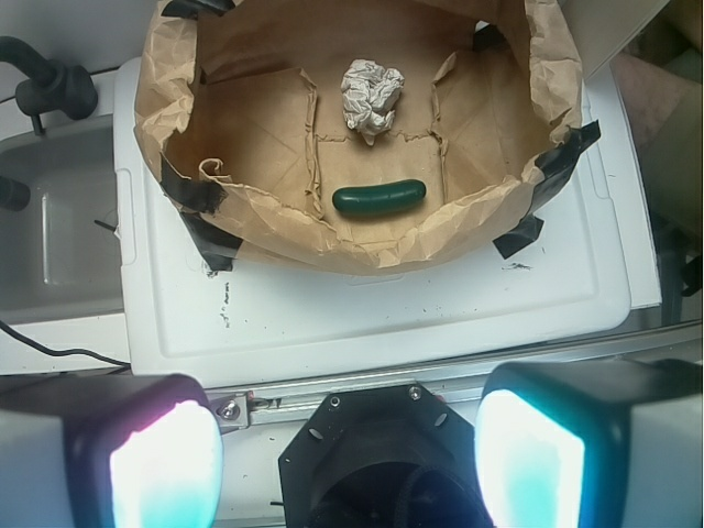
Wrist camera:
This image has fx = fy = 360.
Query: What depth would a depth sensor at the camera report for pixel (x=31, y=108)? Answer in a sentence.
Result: I'd say 11.7 inches.
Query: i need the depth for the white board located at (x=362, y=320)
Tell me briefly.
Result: 11.3 inches, roughly.
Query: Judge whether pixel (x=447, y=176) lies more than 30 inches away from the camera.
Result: No.
